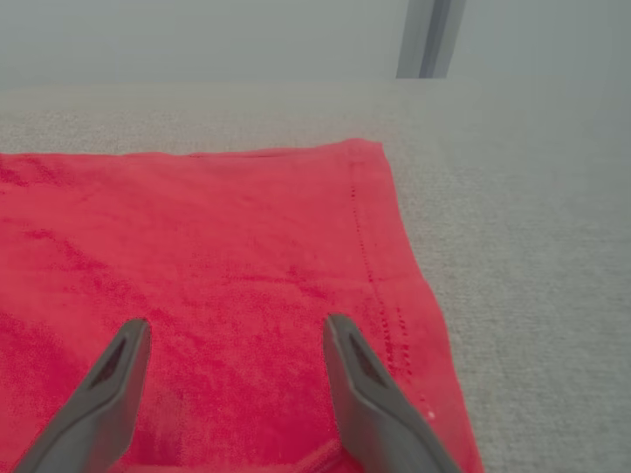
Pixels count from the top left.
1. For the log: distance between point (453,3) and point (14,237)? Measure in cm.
About 59.1 cm, straight-line.
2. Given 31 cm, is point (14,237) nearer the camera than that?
yep
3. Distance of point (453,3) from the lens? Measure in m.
Roughly 0.592 m.
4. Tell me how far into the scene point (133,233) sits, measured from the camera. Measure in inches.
Roughly 6.2 in.
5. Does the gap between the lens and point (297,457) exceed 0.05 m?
yep
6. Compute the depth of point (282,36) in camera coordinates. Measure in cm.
I'd say 58.9 cm.
